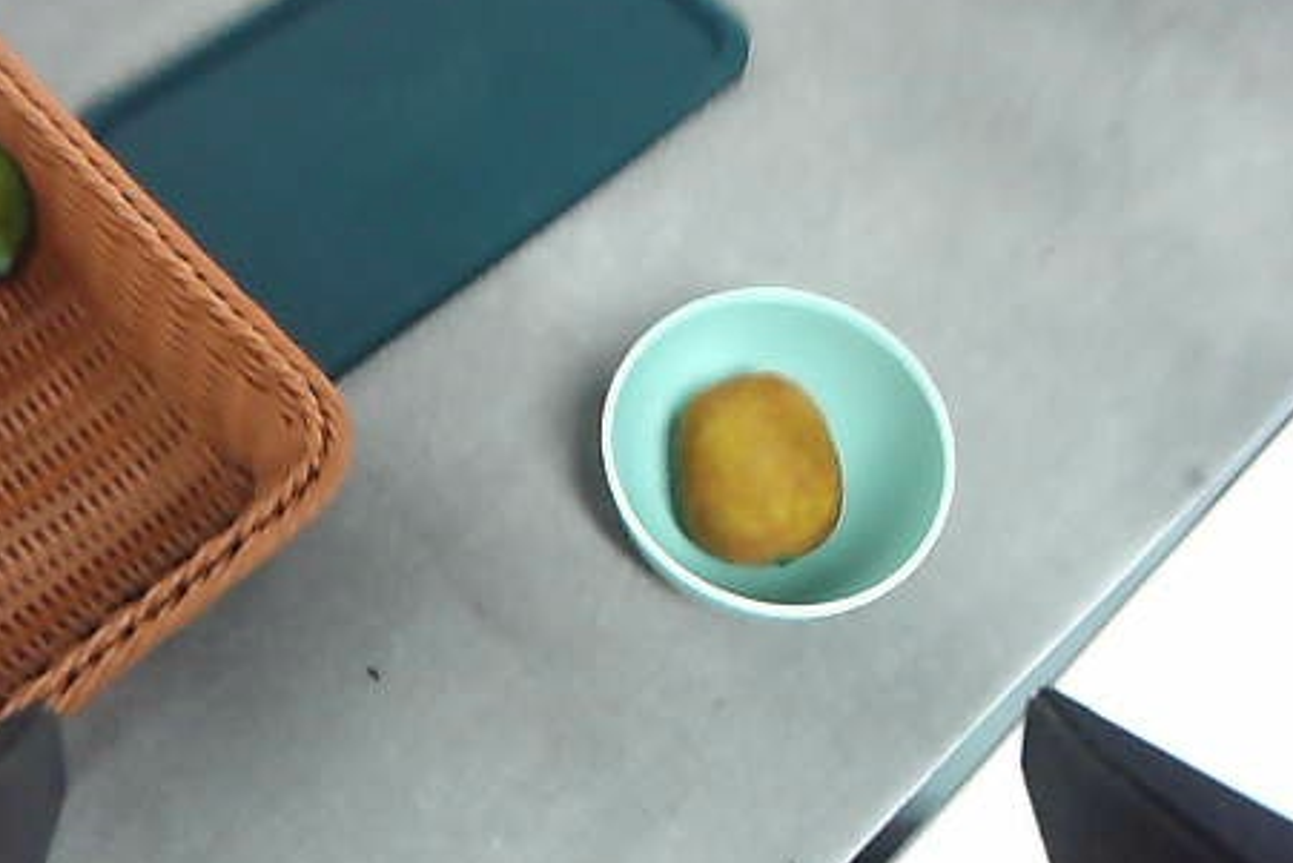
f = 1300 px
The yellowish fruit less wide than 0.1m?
Yes
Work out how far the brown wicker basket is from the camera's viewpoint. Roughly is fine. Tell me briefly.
0.47m, roughly.
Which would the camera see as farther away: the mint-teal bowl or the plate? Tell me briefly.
Looks like the plate.
